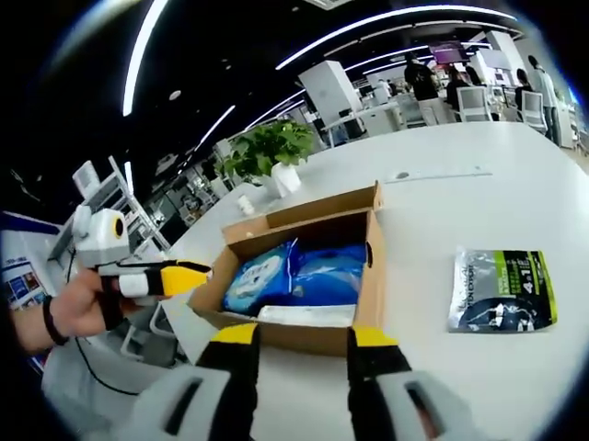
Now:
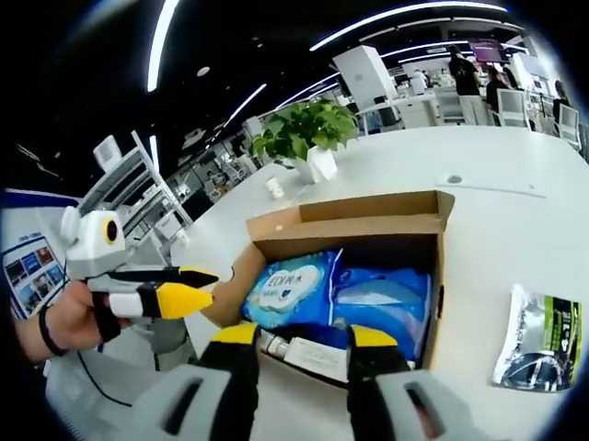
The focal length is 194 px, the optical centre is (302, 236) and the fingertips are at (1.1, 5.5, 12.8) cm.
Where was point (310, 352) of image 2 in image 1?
[276, 313]
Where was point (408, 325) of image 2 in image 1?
[351, 283]
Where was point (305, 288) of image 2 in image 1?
[270, 271]
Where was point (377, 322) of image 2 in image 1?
[329, 285]
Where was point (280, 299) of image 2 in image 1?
[252, 284]
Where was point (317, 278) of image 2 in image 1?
[280, 263]
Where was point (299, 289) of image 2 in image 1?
[266, 274]
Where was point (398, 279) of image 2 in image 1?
[344, 253]
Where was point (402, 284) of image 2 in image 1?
[346, 255]
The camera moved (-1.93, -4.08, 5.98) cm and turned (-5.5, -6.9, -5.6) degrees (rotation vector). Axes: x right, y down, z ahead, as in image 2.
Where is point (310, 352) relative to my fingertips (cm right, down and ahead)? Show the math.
Same point in image 1: (276, 313)
Lens distortion: too large to triangulate
Estimated depth ~ 15.5 cm
Right of the camera ~ 0.7 cm
Down from the camera ~ 10.7 cm
From the fingertips = (right, down, depth) - fingertips = (0.7, 10.7, 15.5) - (1.1, 5.5, 12.8) = (-0.4, 5.2, 2.7) cm
If I closed now, would that point be between the fingertips? no
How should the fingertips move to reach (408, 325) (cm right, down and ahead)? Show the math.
Same point in image 1: (351, 283)
Lens distortion: too large to triangulate
Estimated depth ~ 13.9 cm
Right of the camera ~ 9.2 cm
Down from the camera ~ 7.9 cm
From the fingertips = (right, down, depth) - fingertips = (9.2, 7.9, 13.9) - (1.1, 5.5, 12.8) = (8.1, 2.4, 1.1) cm
If I closed now, would that point be between the fingertips? no
